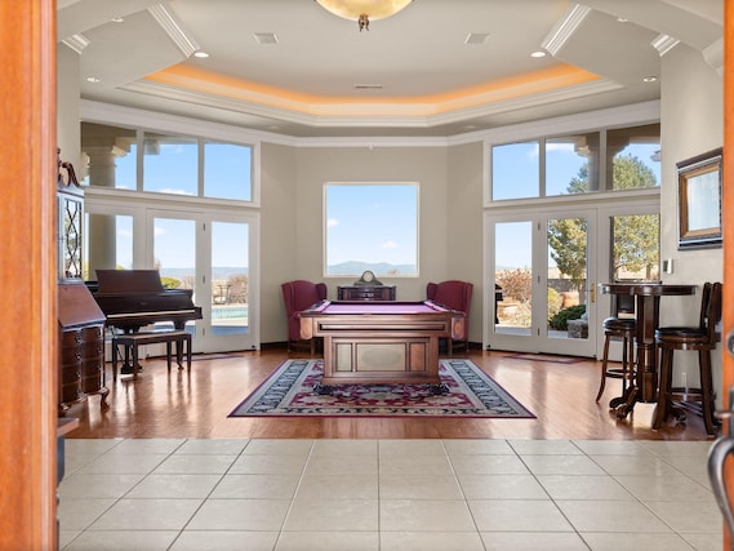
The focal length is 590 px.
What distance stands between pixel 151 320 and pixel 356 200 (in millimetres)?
4250

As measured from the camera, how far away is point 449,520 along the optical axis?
2940mm

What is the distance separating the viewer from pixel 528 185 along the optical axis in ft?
30.6

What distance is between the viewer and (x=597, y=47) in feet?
20.2

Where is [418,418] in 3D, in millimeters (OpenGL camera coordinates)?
(442, -1227, -5094)

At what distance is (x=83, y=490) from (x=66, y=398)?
5.69 feet

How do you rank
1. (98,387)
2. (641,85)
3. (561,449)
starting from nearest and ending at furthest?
(561,449) → (98,387) → (641,85)

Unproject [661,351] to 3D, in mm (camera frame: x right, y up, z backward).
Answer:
(2592, -671, -5223)

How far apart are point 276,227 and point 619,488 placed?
7437mm

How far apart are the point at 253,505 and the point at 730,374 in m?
2.77

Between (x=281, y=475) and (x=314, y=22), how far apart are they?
4.75 metres

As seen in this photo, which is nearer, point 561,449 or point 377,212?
point 561,449

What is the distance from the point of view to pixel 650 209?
320 inches

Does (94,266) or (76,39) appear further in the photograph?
(94,266)

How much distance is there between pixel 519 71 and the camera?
26.0 ft

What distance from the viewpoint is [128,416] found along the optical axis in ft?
17.1

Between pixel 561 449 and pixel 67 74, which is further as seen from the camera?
pixel 67 74

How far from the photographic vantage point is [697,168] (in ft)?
16.7

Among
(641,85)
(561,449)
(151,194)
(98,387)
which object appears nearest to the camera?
(561,449)

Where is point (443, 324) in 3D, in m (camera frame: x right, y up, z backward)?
(0.77, -0.50, -6.01)

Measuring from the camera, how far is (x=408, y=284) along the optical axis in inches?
396

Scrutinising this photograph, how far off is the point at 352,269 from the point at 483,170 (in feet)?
8.84

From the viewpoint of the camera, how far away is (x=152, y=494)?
3.30 meters
